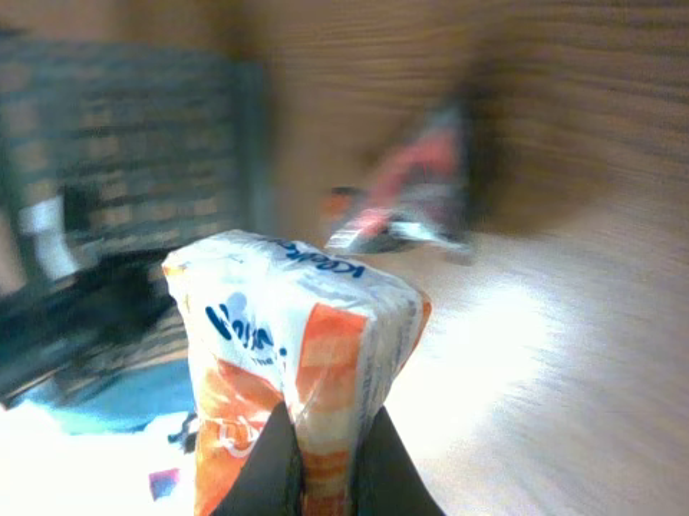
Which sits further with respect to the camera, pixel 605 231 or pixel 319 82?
pixel 319 82

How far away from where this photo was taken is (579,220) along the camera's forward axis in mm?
156

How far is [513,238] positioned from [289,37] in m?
0.300

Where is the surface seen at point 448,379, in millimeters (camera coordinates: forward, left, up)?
(250, -55, -65)

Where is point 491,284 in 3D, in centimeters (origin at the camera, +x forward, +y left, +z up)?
(20.3, -6.3, -1.1)

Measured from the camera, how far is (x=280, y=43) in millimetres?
426

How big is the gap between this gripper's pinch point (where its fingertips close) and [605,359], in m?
0.108

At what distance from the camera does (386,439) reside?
76 mm

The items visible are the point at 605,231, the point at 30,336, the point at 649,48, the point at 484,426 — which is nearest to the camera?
the point at 649,48

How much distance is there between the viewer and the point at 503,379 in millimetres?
207

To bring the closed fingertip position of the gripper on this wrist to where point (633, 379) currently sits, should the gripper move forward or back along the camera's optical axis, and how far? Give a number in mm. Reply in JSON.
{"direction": "forward", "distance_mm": 52}

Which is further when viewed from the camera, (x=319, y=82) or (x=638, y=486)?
(x=319, y=82)

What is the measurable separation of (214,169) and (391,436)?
0.481 m

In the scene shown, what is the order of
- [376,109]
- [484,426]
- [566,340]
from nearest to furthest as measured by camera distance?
[566,340] → [484,426] → [376,109]

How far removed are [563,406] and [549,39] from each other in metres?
0.130

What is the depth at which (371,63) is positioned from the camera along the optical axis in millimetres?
269

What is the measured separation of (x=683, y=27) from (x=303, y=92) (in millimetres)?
307

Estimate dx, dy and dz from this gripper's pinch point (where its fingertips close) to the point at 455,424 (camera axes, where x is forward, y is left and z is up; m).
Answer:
(0.155, -0.063, -0.055)

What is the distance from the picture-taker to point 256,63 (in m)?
0.517

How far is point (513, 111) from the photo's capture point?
17.4 centimetres

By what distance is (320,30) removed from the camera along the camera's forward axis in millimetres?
329

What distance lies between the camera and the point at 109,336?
35.4cm

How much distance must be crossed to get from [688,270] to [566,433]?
8.1 cm

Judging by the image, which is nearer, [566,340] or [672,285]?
[672,285]

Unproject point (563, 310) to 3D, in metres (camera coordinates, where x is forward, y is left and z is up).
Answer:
(0.168, -0.078, -0.019)

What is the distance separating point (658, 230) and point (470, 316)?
0.101 m

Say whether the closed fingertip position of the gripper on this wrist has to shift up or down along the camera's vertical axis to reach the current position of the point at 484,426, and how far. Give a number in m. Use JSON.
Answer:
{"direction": "down", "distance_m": 0.047}
